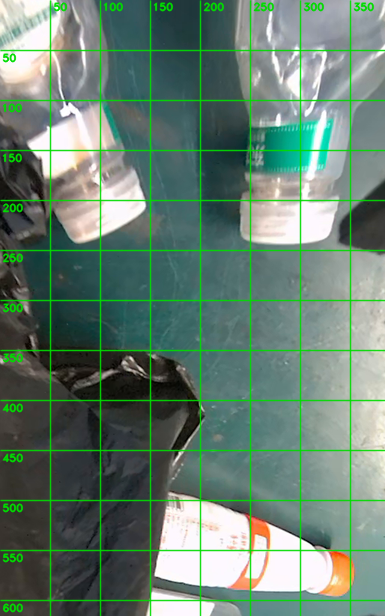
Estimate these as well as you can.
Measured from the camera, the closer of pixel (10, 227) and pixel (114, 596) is pixel (114, 596).
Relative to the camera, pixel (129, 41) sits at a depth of 28 cm.
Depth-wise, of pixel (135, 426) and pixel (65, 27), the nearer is pixel (135, 426).
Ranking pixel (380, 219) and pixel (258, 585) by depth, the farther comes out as pixel (258, 585).
